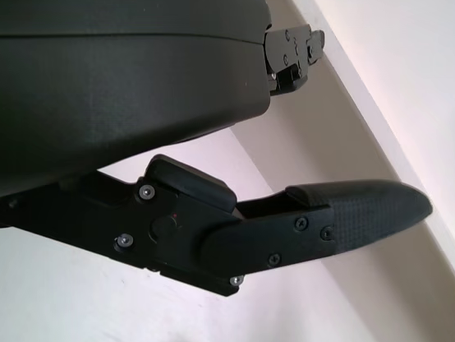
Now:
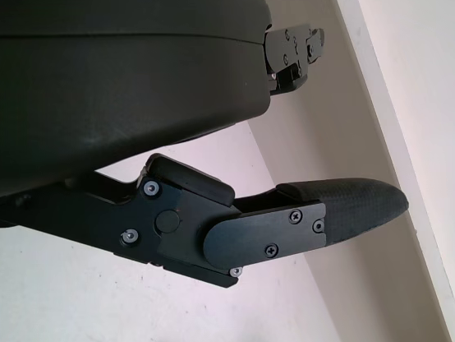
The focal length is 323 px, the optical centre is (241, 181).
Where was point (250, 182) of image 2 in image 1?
[244, 179]
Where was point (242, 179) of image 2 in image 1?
[236, 177]
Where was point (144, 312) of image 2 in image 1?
[156, 308]
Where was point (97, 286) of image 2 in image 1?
[105, 286]
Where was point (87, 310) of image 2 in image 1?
[99, 309]
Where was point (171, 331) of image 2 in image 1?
[187, 324]
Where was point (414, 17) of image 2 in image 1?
out of view
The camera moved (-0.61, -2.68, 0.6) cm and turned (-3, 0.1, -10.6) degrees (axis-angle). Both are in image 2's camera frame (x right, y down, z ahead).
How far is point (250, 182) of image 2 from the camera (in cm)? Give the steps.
Match in image 1: (244, 179)
Lens distortion: small
Without the rotation = (244, 179) rotated by (3, -0.1, 10.6) degrees = (245, 163)
Shift in y = 163 - 182 = -19 px
Pixels from centre = 163 - 181 = -18 px
Depth = (focal length * move down - pixels from centre * move ahead) / shift = (323 * (-2.68) - (-18) * 0.6) / (-19) = (-865.64 - (-10.8)) / (-19) = -854.84 / (-19) = 45.0 cm
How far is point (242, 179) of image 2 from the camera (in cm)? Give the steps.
Match in image 1: (236, 177)
Lens distortion: small
Without the rotation = (236, 177) rotated by (3, -0.1, 10.6) degrees = (238, 159)
Shift in y = 159 - 179 = -20 px
Pixels from centre = 159 - 181 = -22 px
Depth = (focal length * move down - pixels from centre * move ahead) / shift = (323 * (-2.68) - (-22) * 0.6) / (-20) = (-865.64 - (-13.2)) / (-20) = -852.44 / (-20) = 42.6 cm
